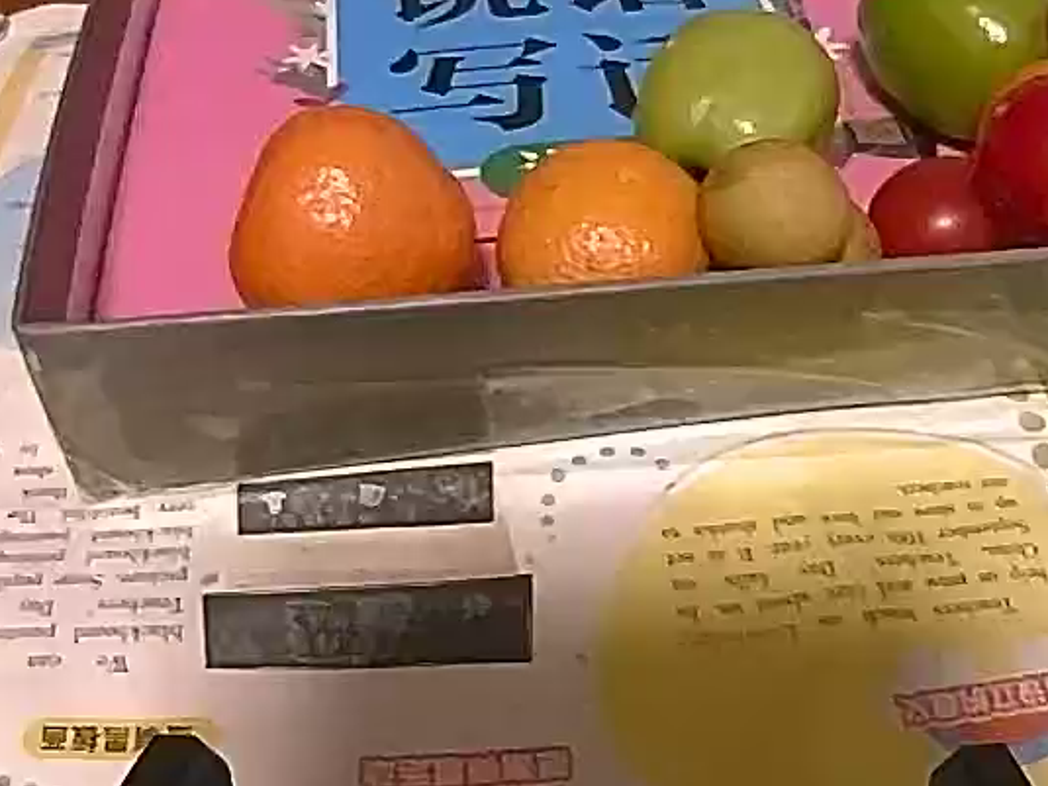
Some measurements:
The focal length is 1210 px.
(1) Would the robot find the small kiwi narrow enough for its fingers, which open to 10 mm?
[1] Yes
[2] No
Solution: 2
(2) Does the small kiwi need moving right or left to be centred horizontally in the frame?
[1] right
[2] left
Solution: 2
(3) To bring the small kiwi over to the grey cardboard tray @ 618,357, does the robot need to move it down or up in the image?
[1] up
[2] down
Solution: 2
